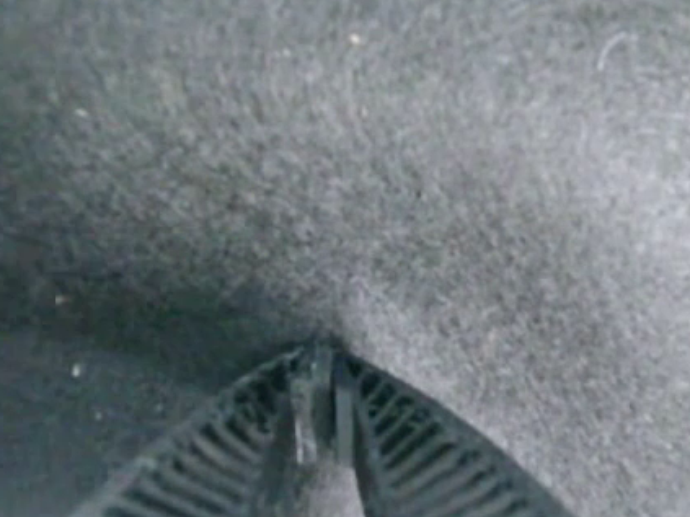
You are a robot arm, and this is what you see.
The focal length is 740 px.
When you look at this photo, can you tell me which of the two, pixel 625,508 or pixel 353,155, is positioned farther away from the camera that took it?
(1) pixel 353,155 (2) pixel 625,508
2

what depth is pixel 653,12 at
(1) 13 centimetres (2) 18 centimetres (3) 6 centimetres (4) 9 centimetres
1

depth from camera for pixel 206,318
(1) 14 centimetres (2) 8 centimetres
1

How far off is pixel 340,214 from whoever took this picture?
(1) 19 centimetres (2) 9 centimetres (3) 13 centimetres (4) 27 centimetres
3

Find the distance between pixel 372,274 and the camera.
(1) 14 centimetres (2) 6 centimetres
1

